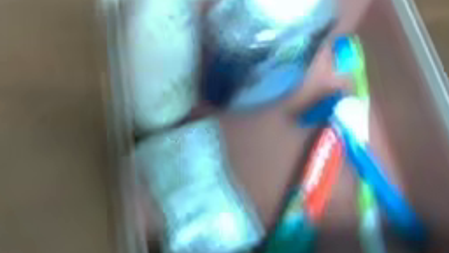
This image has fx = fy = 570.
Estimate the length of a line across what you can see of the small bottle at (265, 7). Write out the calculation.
Real size ~ 7.6 cm
Opposite edges: (213, 6), (336, 9)
Size in the image = sqrt((336 - 213)**2 + (9 - 6)**2) = 123 px
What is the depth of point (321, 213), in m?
0.374
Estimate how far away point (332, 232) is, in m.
0.373
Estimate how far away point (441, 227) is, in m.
0.349
